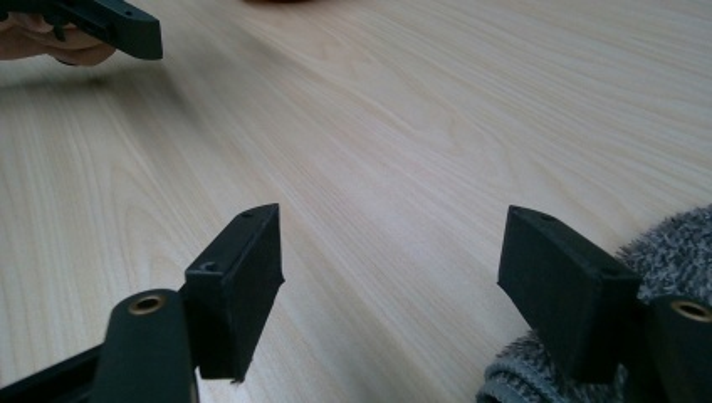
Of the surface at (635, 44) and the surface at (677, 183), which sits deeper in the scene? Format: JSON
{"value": "surface at (635, 44)"}
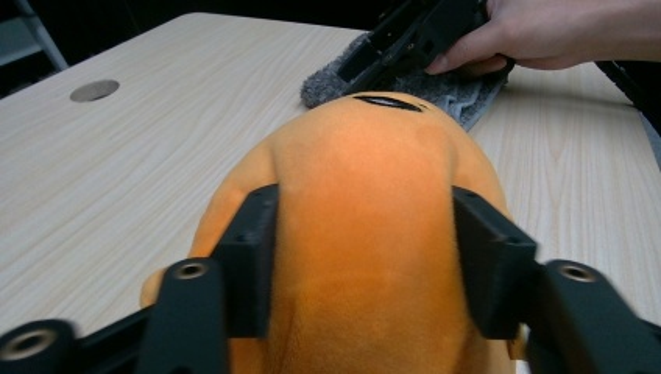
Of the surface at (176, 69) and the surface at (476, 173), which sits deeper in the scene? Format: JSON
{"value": "surface at (176, 69)"}
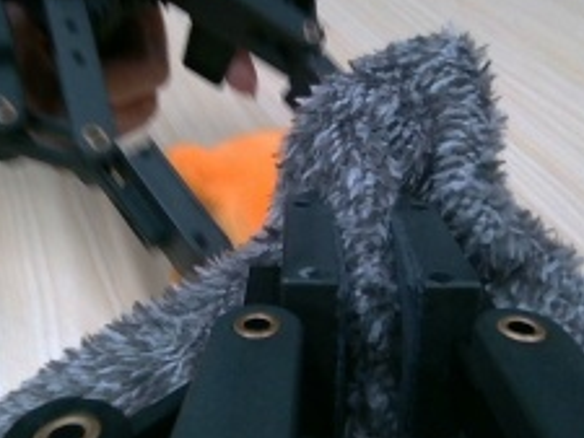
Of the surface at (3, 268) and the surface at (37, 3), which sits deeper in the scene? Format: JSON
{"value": "surface at (3, 268)"}
